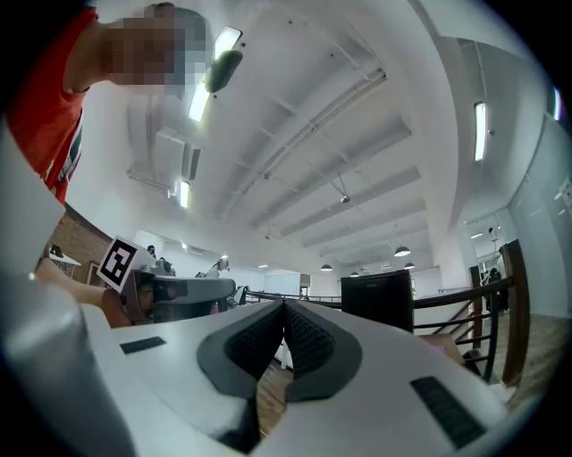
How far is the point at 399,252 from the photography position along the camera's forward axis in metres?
3.60

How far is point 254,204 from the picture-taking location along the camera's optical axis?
439.7 centimetres

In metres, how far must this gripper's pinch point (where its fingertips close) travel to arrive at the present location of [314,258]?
7.54

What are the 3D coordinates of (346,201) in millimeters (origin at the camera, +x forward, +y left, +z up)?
(2650, -1262, 621)

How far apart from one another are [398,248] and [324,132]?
4.16 meters

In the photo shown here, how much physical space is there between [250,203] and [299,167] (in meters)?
2.12

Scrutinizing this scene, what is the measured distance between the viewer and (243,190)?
3411 millimetres

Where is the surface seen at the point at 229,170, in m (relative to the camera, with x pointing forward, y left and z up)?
(2.959, 1.368, 1.450)

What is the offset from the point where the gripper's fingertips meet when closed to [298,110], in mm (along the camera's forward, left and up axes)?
(1579, -210, 1940)

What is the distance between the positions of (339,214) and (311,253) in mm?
3330

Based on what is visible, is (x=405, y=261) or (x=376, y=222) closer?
(x=376, y=222)

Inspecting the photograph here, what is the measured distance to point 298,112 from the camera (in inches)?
67.01

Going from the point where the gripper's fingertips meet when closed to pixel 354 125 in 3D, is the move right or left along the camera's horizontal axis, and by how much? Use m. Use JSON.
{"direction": "right", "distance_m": 1.244}

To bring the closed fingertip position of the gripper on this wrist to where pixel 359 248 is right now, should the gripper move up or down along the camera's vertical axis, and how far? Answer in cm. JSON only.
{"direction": "down", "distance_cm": 85.1}

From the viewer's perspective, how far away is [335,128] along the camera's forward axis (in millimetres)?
2045

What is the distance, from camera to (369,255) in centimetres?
683.3

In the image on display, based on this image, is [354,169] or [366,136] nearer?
[366,136]

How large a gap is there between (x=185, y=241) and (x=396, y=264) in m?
10.16

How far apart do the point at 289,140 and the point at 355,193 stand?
8.448 ft

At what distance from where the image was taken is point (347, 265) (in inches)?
300.24

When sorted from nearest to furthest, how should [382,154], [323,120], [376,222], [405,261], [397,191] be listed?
[323,120]
[382,154]
[397,191]
[376,222]
[405,261]

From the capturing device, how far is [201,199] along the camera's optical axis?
3913 mm

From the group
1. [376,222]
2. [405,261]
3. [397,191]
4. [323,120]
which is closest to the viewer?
[323,120]

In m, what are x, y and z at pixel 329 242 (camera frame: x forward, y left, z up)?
(6.484, -2.146, -0.570)

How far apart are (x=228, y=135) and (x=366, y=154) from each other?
9.138 feet

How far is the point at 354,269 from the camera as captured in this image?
24.903 ft
